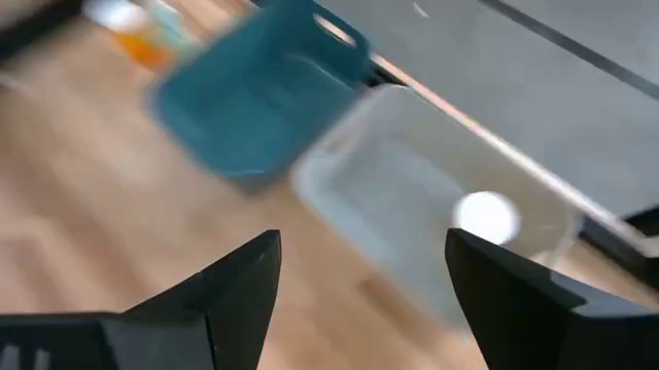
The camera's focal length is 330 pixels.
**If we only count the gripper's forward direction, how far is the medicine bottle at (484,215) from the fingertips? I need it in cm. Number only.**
15

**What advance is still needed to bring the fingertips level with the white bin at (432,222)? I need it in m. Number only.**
0.21

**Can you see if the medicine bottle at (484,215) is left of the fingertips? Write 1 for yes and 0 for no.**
0

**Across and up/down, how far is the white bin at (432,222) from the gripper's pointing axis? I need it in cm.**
right by 9, then down by 10

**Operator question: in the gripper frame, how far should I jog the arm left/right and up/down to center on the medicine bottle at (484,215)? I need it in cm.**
right by 11, then down by 6

